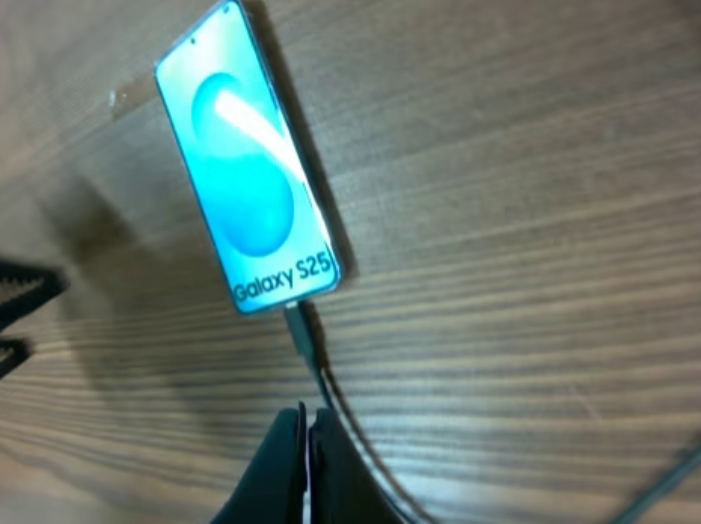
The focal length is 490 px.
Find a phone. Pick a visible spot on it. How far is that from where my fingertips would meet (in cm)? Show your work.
Where the fingertips would meet: at (306, 430), depth ≈ 9.5 cm
Phone: at (223, 104), depth ≈ 23.8 cm
Ahead = object depth - fingertip depth = 23.8 - 9.5 = 14.3 cm
Right of the fingertips ≈ -4.1 cm
Down from the fingertips ≈ -10.7 cm
Straight-line distance = sqrt(ahead^2 + right^2 + down^2) = sqrt(14.3^2 + (-4.1)^2 + (-10.7)^2) = 18.3 cm
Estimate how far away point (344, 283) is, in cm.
22.8
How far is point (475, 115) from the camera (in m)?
0.184
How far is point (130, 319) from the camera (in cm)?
32.3
